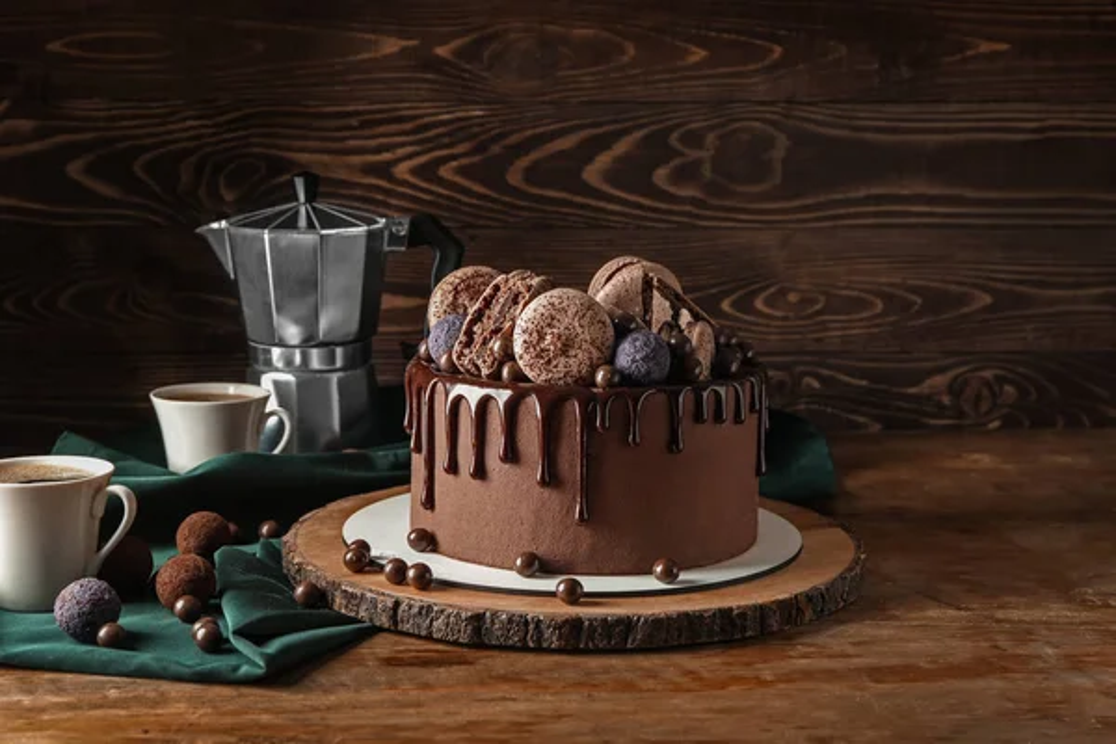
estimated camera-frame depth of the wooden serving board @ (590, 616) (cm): 99
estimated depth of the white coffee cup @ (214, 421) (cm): 124
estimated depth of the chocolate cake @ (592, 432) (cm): 104
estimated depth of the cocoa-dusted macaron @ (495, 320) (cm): 109
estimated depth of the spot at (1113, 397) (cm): 155
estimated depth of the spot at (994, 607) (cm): 106
